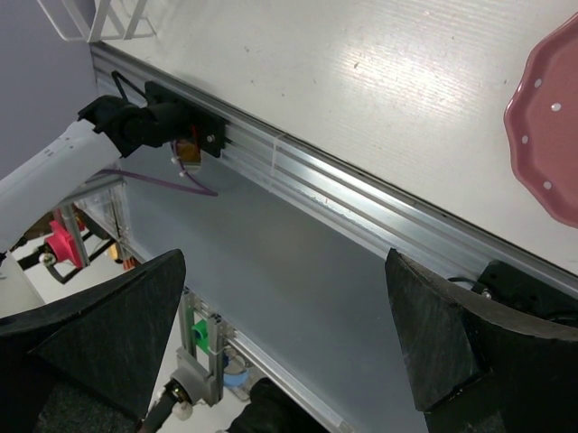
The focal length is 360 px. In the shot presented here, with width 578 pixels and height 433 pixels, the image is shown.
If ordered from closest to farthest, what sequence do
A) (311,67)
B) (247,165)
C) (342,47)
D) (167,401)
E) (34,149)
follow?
1. (342,47)
2. (311,67)
3. (247,165)
4. (34,149)
5. (167,401)

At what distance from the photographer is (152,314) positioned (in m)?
0.117

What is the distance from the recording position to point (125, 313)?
100 mm

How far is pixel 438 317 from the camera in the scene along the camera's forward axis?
0.306 feet

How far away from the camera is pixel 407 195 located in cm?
40.5

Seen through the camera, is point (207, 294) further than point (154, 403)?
No

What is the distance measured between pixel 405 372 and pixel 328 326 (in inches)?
5.45

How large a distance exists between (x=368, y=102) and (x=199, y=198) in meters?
0.412

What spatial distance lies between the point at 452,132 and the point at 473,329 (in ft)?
1.025

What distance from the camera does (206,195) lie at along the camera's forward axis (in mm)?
670

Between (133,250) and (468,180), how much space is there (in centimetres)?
96.3

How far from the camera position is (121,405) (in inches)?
3.84

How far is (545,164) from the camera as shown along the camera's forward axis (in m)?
0.299

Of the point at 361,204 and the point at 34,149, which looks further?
the point at 34,149

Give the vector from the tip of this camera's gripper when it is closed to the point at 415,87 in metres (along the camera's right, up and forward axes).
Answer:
(0.124, 0.145, 0.201)

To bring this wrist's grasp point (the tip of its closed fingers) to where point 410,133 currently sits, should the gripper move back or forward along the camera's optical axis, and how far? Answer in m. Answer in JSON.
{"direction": "forward", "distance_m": 0.224}

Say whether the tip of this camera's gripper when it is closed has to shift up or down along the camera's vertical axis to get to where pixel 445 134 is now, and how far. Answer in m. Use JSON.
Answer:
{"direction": "up", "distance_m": 0.097}

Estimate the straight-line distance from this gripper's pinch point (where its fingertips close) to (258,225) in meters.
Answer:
0.457

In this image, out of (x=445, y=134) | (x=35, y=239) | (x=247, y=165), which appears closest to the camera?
(x=445, y=134)

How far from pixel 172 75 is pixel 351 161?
0.353 meters

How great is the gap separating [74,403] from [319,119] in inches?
15.85

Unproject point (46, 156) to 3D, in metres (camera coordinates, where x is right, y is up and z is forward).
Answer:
(-0.323, 0.075, 0.455)

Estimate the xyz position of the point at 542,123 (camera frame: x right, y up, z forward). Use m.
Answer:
(0.203, 0.075, 0.290)

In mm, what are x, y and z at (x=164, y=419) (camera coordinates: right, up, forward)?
(-376, -586, 1007)

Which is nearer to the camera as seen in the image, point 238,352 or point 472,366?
point 472,366

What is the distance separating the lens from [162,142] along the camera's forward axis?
55.4 cm

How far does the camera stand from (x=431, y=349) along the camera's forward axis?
99 mm
